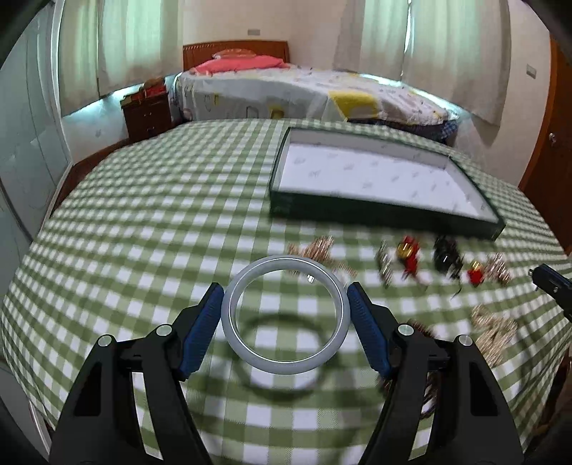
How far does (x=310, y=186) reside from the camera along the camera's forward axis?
0.881 ft

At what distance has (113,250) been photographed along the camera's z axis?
0.184 m

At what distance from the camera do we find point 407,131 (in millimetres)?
814

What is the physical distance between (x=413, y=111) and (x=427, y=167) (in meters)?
0.723

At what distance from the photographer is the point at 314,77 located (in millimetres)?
895

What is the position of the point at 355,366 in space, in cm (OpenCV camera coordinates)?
(4.6, 9.1, 12.3)

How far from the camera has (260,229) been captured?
21.5 centimetres

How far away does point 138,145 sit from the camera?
1.313 feet

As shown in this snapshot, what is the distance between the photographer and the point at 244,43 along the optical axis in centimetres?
178.7

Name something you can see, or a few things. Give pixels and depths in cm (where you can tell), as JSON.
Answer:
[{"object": "bed", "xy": [304, 93], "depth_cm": 56.6}, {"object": "pale grey bangle", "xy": [236, 333]}, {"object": "gold chain", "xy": [315, 249]}, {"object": "wooden nightstand", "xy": [147, 114], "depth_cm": 146.3}, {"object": "dark green tray", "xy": [375, 211], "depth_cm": 20.7}]

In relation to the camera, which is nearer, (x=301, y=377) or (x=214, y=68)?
(x=301, y=377)

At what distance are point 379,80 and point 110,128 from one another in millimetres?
2599

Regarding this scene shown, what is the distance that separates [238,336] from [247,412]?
5.8 cm

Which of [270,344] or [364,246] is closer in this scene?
[270,344]

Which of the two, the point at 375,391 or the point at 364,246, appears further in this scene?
the point at 364,246

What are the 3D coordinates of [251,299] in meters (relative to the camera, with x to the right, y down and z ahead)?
(-0.026, 0.052, 0.161)

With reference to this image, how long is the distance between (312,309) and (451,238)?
0.180 meters

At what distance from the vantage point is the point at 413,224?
212 millimetres
